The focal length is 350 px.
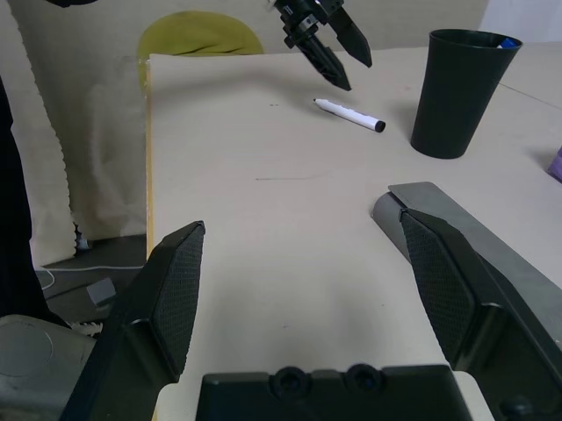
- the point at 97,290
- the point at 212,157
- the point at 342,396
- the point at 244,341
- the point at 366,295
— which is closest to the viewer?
the point at 342,396

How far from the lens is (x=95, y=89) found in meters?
0.954

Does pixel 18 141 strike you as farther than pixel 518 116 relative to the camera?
Yes

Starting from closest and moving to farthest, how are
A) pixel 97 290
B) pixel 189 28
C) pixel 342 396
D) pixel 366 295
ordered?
pixel 342 396, pixel 366 295, pixel 189 28, pixel 97 290

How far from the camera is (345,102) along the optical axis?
510 mm

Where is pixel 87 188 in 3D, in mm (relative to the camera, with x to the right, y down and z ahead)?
(-606, -69, 1096)

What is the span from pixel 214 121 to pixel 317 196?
19.5 centimetres

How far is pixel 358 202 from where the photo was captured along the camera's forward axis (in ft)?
1.043

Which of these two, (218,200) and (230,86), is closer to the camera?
(218,200)

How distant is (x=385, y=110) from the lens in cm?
49.0

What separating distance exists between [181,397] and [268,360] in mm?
50

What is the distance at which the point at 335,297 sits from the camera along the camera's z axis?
231 mm

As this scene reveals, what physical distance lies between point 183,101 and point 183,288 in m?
0.439

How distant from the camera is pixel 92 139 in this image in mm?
1024

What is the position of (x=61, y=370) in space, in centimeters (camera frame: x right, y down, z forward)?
(-19.7, 14.7, 31.0)

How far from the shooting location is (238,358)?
0.196m

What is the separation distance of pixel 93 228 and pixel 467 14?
151.5 centimetres

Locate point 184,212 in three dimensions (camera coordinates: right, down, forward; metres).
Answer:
(-0.079, 0.003, 0.298)

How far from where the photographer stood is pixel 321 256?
26.2 cm

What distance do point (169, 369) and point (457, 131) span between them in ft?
1.214

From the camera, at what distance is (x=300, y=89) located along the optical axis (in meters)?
0.548

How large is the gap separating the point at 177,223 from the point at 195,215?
1.7cm
